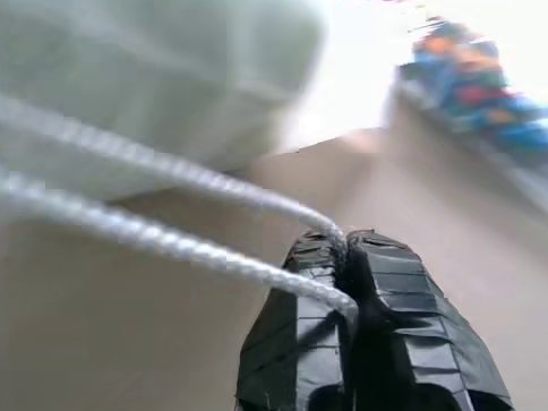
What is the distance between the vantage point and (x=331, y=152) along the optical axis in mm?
224

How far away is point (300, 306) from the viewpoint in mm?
64

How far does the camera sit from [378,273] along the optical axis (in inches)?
2.75

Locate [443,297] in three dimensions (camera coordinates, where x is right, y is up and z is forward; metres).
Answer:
(0.027, -0.014, 0.069)

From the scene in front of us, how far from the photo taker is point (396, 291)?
0.07m

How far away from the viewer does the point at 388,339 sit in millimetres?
62

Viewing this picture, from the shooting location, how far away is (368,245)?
0.08m

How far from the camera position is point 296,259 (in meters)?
0.08

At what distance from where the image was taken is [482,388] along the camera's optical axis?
56mm

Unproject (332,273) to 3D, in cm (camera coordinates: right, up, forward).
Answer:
(1.0, -1.1, 7.3)

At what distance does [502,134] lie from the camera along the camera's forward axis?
22.8 cm
